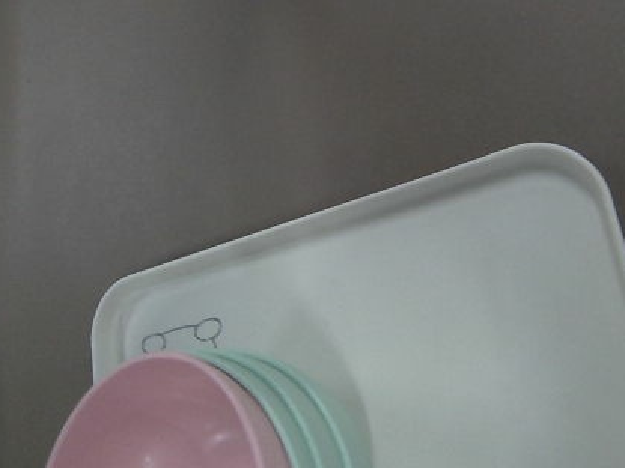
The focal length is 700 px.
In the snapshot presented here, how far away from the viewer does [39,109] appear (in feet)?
1.684

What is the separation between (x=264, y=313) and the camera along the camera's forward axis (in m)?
0.382

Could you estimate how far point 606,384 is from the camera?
28.7cm

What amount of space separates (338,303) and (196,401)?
0.286 ft

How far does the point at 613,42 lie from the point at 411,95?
10.0 cm

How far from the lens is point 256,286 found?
1.270ft

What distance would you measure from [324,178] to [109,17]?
222 millimetres

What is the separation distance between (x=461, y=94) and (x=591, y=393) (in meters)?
0.153

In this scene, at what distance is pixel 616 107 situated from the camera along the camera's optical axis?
11.88 inches

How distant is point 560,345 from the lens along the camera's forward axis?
0.979 ft

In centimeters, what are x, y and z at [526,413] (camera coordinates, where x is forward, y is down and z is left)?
(30.2, 7.8, -9.3)

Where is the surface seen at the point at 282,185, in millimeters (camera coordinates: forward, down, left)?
(391, -27, 17)

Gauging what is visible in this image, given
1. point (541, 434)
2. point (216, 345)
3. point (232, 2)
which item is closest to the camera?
point (541, 434)

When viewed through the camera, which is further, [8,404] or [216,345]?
[8,404]

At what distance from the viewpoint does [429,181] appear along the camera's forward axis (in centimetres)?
33.4

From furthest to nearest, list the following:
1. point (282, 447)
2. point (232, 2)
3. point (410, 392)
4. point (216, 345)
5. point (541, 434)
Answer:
point (232, 2) > point (216, 345) > point (410, 392) > point (541, 434) > point (282, 447)

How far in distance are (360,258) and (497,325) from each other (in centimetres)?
7.8

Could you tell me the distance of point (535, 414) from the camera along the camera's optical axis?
0.300 meters

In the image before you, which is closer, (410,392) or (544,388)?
(544,388)

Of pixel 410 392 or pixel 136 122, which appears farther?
pixel 136 122

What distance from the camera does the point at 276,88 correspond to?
15.87 inches

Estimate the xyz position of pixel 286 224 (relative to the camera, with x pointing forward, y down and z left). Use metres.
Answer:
(0.374, -0.005, 0.014)

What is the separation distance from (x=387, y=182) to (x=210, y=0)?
0.593ft
